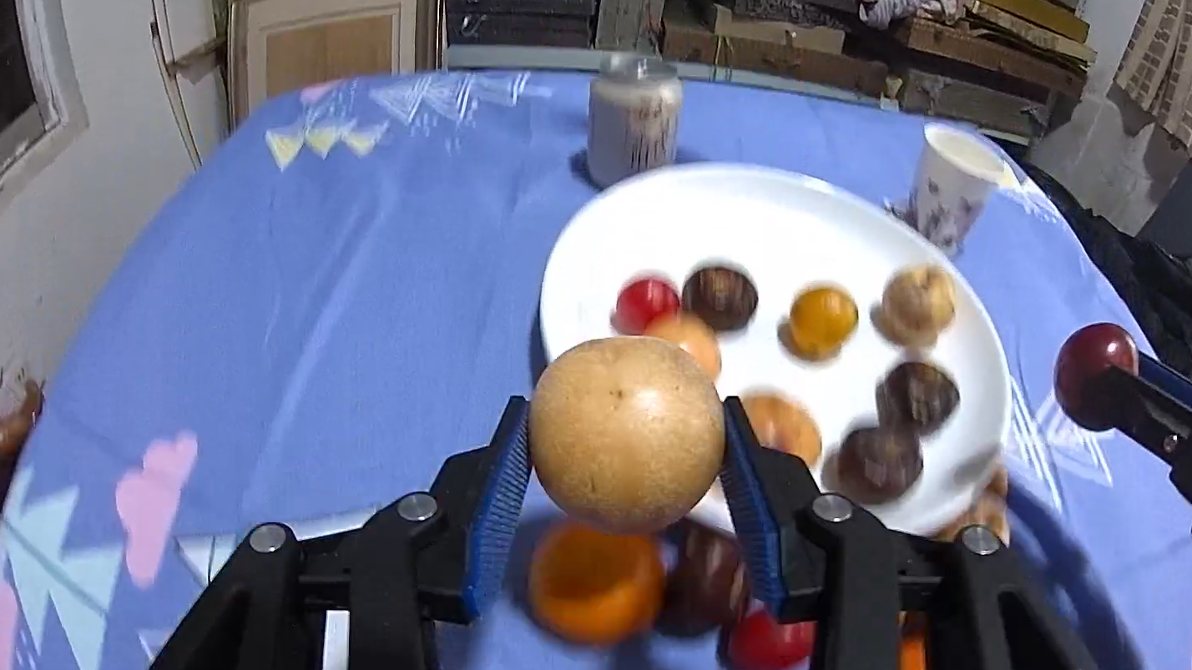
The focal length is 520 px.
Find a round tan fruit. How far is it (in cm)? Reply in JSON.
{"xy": [627, 432], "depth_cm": 9.5}
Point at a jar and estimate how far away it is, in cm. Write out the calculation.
Pixel: (635, 119)
Edges: (588, 118), (679, 122)
Size in the image = sqrt((679 - 588)**2 + (122 - 118)**2) = 91 px
Actual size ~ 6.2 cm
Depth = focal length * actual size / size in the image = 520 * 6.2 / 91 = 35.4 cm
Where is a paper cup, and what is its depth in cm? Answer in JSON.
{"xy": [961, 190], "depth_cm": 30.4}
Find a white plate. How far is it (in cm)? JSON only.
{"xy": [623, 228], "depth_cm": 29.5}
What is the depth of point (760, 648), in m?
0.14
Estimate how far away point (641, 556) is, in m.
0.15
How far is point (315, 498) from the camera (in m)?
0.18
